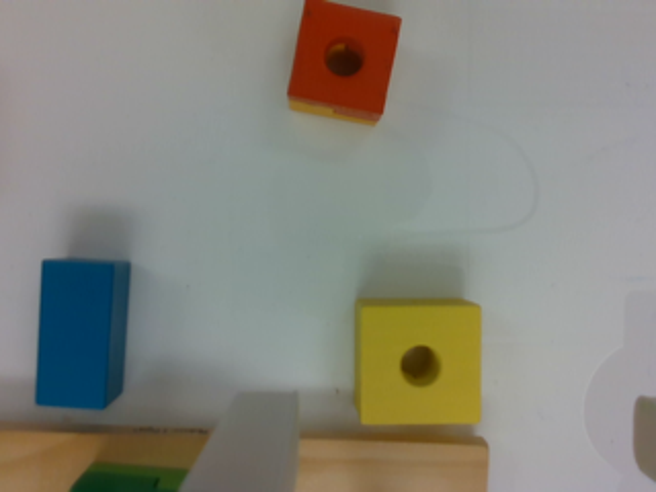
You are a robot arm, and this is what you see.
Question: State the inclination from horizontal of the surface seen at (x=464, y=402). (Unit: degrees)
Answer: ~3 degrees.

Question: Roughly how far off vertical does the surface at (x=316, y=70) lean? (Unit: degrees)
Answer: ~88 degrees.

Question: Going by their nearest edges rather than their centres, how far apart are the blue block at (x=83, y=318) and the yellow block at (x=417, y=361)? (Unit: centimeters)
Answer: ~10.0 cm.

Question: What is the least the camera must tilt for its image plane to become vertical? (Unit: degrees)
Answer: ~88 degrees.

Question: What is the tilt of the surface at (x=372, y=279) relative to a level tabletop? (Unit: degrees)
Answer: ~0 degrees.

